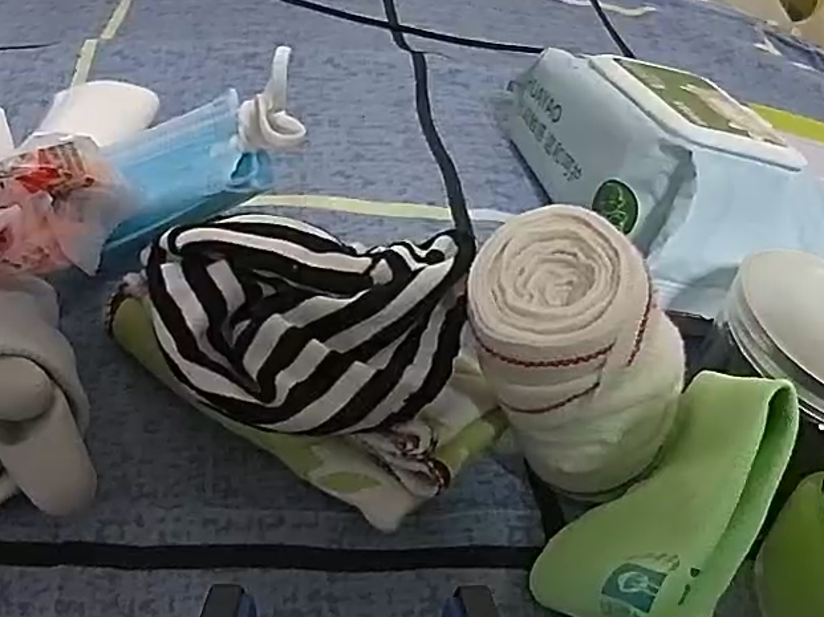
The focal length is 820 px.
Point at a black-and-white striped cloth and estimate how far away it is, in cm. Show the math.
Location: (297, 332)
Edge pixels: (150, 312), (461, 340)
Span in the image = sqrt((461 - 150)^2 + (340 - 312)^2) = 312 px
Real span: about 7.5 cm
Distance = focal length * real span / span in the image = 820 * 7.5 / 312 = 19.7 cm
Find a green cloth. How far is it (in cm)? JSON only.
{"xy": [645, 565], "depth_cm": 15.6}
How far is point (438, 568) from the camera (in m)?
0.202
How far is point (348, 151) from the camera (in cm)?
34.2
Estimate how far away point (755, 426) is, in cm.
14.5
